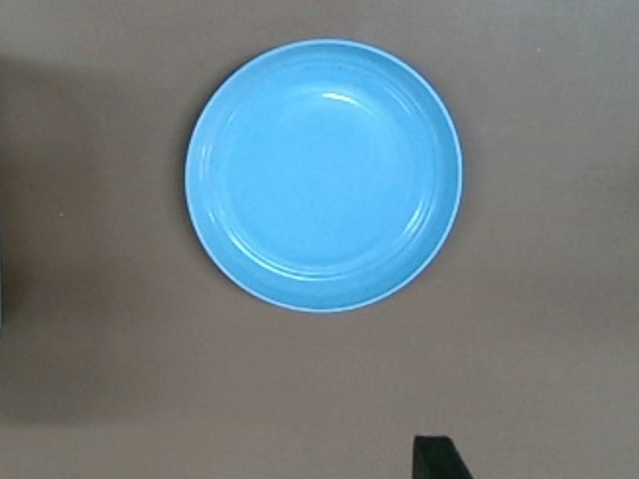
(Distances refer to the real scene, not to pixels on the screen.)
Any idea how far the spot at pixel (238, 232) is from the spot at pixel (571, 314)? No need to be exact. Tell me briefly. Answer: My estimate is 0.27 m.
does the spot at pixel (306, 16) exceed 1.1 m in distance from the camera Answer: nope
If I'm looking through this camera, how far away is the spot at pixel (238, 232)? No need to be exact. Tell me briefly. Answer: I'd estimate 0.56 m.
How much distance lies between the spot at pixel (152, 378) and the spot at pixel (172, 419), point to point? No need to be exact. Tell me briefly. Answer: Estimated: 0.04 m.
